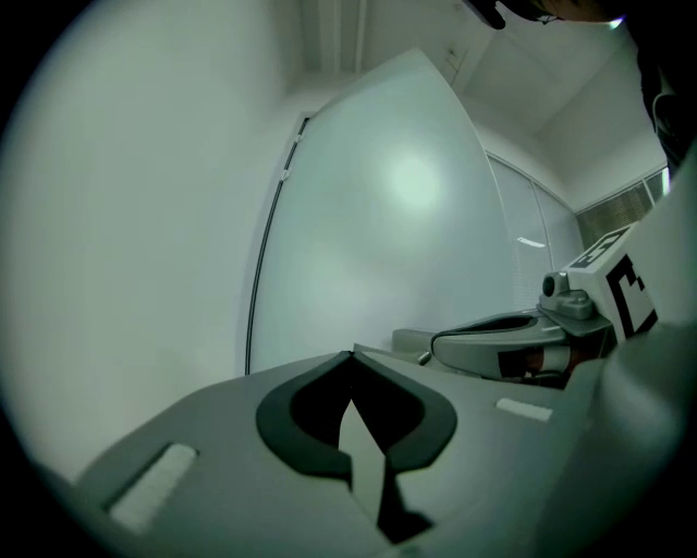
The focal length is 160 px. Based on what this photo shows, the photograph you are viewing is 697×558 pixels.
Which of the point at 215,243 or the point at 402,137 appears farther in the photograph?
the point at 402,137

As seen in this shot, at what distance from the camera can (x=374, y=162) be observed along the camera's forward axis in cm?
87.0

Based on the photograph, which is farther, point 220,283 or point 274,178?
point 274,178

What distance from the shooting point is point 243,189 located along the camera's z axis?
697 millimetres

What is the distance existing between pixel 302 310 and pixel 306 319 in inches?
1.95

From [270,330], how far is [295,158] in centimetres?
98.4

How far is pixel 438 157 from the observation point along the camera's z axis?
0.817 metres

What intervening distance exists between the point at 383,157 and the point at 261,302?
3.526 feet

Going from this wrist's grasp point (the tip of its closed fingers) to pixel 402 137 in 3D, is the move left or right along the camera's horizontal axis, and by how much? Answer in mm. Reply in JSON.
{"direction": "right", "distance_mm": 346}

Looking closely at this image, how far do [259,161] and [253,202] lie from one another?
0.259m

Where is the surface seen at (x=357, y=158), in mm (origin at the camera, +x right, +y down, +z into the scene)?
(51, -714, 870)

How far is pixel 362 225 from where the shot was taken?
0.815 metres

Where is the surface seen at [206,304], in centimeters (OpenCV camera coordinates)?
(-61.5, 12.2, 57.2)

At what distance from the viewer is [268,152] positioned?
77.7 centimetres

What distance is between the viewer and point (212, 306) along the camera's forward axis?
23.41 inches

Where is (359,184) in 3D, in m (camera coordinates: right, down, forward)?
(0.059, -0.514, 0.849)

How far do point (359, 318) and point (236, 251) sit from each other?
0.668 m

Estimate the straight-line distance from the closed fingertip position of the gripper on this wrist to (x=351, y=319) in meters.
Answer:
0.649

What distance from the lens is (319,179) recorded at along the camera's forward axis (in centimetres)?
83.3

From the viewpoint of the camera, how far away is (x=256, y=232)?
0.757 meters

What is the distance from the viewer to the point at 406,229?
2.678 feet

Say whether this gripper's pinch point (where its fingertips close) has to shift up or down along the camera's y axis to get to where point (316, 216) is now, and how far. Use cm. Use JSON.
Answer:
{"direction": "up", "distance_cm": 36.1}

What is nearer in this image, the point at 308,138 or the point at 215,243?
the point at 215,243

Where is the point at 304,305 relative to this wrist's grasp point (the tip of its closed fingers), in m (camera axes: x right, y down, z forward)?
(-0.216, 0.083, 0.629)

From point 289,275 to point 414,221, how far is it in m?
0.695
